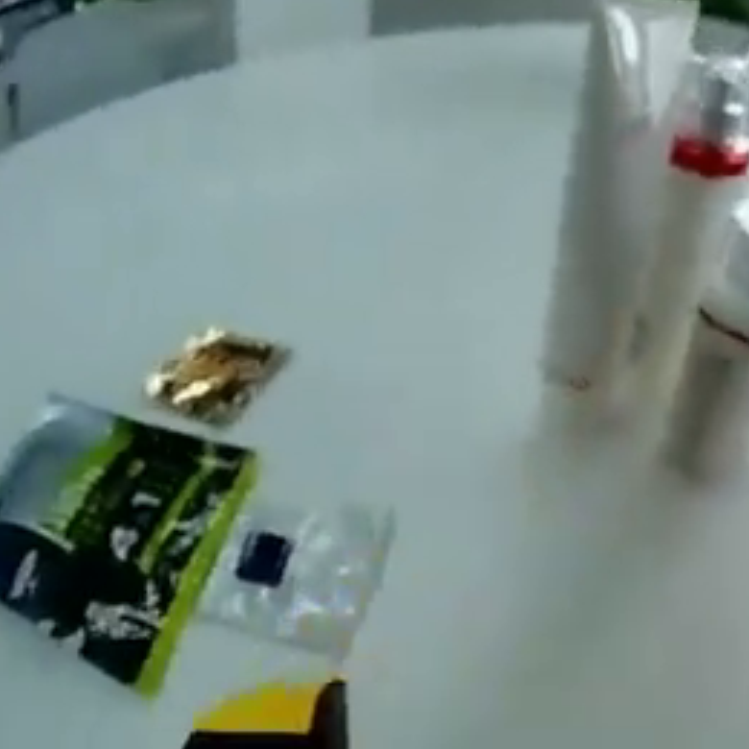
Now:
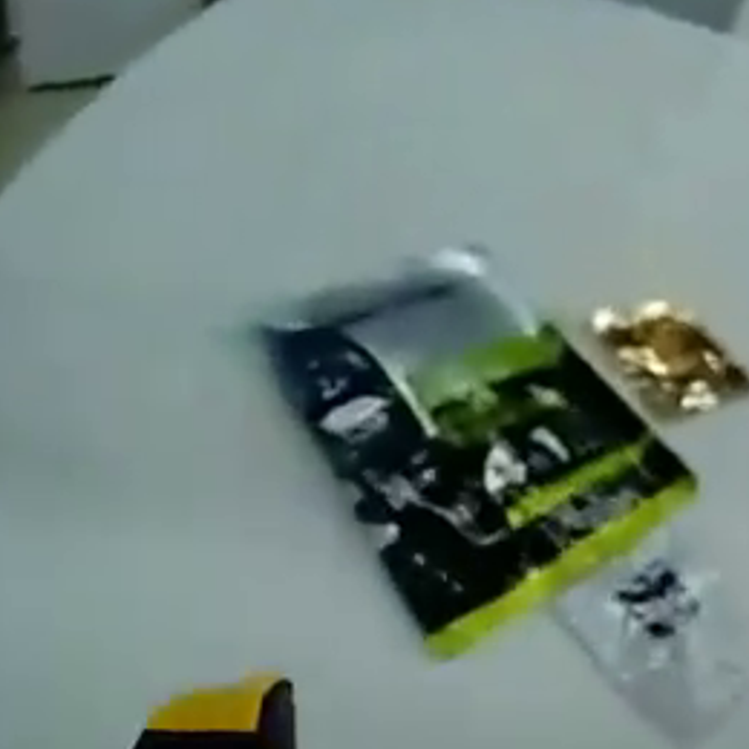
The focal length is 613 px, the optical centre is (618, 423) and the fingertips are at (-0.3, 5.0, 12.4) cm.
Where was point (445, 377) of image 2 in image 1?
[64, 503]
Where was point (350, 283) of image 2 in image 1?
out of view
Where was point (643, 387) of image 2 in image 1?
[200, 412]
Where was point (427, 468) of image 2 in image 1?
[83, 573]
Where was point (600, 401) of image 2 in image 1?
[170, 446]
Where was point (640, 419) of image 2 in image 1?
[202, 437]
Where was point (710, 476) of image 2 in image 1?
[269, 446]
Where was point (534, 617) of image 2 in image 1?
[194, 628]
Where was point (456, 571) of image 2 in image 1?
[131, 631]
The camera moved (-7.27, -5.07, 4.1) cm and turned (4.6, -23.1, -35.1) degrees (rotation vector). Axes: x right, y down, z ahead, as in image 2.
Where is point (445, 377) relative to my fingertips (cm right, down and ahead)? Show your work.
In image 1: (64, 503)
Lens distortion: too large to triangulate
Depth ≈ 22.5 cm
Right of the camera ≈ -6.6 cm
Down from the camera ≈ -1.7 cm
Offset = (right, down, depth) - fingertips = (-6.6, -1.7, 22.5) - (-0.3, 5.0, 12.4) = (-6.3, -6.7, 10.1) cm
Is that point where the fingertips would close? no
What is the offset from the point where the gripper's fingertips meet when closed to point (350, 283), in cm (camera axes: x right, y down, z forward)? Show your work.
In image 1: out of view, so can't triangulate
Depth ≈ 24.2 cm
Right of the camera ≈ -11.7 cm
Down from the camera ≈ -6.0 cm
Offset = (right, down, depth) - fingertips = (-11.7, -6.0, 24.2) - (-0.3, 5.0, 12.4) = (-11.4, -11.0, 11.8) cm
Is that point where the fingertips would close? no
